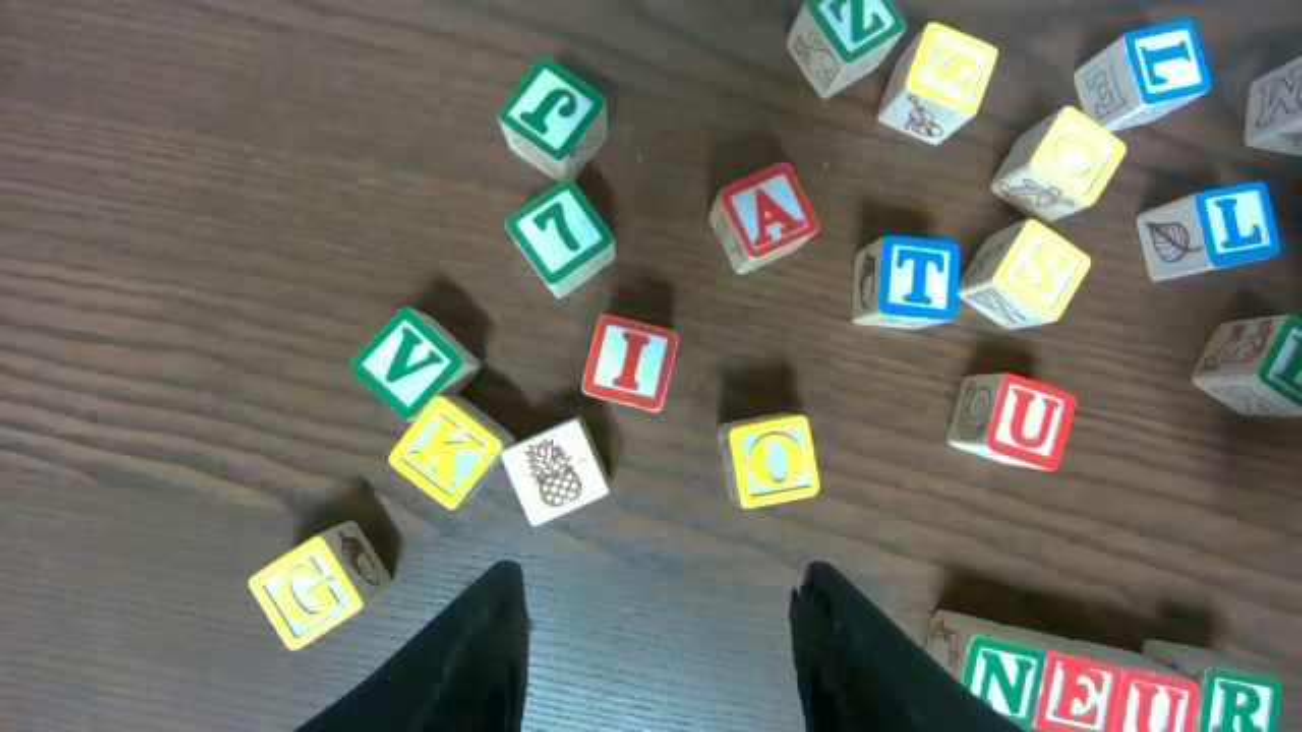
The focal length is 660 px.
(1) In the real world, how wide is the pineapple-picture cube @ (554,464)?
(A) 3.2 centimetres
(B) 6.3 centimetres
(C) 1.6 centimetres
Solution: (A) 3.2 centimetres
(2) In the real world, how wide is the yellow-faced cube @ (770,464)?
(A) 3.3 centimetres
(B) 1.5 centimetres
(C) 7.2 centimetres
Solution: (A) 3.3 centimetres
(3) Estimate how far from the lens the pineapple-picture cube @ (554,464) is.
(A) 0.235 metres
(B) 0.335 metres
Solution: (A) 0.235 metres
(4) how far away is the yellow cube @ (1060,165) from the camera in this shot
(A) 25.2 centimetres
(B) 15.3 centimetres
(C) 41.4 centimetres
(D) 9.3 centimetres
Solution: (A) 25.2 centimetres
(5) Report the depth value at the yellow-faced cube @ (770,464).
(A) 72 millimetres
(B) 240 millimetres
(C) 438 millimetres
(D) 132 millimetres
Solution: (B) 240 millimetres
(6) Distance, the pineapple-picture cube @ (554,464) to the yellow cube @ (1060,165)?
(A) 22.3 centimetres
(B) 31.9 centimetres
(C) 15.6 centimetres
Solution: (A) 22.3 centimetres
